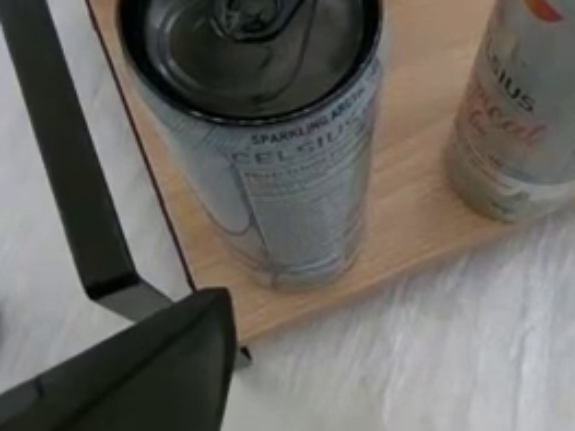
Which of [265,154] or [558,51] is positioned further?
[558,51]

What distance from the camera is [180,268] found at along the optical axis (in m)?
0.342

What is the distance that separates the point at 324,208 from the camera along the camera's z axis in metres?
0.194

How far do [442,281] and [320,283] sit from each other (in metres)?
0.078

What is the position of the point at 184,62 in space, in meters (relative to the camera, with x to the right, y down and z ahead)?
(-0.020, -0.031, 0.149)

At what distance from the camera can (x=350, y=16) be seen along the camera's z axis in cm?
14.9

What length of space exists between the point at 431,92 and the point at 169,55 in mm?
180

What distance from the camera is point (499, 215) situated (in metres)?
0.283

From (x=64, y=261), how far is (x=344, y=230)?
0.168 meters

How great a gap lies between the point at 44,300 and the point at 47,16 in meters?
0.191

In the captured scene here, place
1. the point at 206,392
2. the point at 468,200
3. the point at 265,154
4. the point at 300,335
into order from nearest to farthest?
the point at 206,392, the point at 265,154, the point at 468,200, the point at 300,335

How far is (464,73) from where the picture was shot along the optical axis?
1.010ft

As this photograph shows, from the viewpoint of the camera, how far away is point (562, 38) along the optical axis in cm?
16.9

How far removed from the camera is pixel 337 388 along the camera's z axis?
318 mm

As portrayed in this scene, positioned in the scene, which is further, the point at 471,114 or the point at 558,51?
the point at 471,114

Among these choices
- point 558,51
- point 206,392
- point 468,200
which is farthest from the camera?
point 468,200

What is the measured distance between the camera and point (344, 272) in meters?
0.282

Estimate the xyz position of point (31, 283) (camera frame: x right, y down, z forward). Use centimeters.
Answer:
(-11.3, 3.1, 34.5)

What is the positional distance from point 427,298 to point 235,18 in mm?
209

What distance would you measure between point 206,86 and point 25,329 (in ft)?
0.749

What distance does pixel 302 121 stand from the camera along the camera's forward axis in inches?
5.67

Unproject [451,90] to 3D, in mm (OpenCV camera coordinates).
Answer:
(73, -55, 306)

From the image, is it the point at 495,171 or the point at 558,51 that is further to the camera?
the point at 495,171
